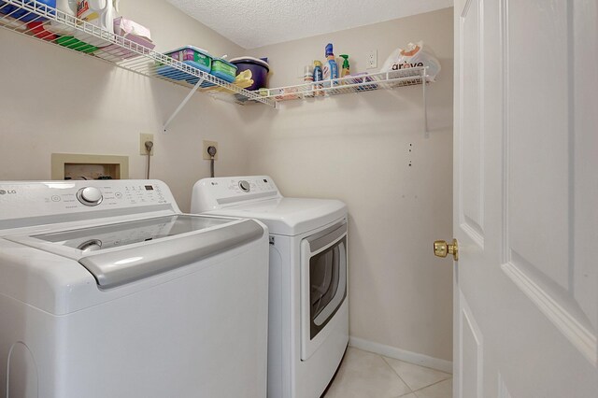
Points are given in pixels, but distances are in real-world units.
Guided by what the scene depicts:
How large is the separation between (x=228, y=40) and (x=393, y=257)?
1.99 meters

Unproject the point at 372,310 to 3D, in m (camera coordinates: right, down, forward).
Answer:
(0.51, 0.78, 2.06)

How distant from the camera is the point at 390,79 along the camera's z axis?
68.1 inches

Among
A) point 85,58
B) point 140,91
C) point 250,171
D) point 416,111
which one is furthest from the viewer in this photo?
point 250,171

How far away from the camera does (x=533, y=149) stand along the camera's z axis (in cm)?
41

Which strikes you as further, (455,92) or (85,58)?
(85,58)

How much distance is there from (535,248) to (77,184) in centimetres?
135

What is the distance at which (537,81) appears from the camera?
1.30 feet

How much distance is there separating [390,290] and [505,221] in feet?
5.34

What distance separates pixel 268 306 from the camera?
4.40 ft

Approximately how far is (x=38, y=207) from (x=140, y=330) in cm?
62

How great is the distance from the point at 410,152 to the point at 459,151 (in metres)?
1.04

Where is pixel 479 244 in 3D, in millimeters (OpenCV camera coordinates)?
(416, 104, 684)

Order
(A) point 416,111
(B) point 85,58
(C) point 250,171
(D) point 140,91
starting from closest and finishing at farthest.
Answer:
(B) point 85,58
(D) point 140,91
(A) point 416,111
(C) point 250,171

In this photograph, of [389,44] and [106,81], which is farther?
[389,44]

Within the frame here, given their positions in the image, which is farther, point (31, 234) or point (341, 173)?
point (341, 173)

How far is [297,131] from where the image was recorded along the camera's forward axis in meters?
2.25

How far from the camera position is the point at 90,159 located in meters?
1.38

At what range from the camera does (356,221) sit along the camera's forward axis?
2.10m

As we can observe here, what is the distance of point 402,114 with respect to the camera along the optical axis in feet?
6.36

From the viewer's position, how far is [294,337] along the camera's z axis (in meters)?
1.33

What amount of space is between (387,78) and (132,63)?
1.38 metres

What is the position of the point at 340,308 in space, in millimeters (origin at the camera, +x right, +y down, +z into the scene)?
(263, 694, 1877)
